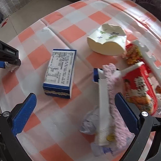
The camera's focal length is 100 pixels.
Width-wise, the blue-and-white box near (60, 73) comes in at 58 millimetres.
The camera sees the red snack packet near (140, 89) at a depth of 110 millimetres.
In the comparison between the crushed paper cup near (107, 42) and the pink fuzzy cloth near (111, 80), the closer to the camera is the pink fuzzy cloth.
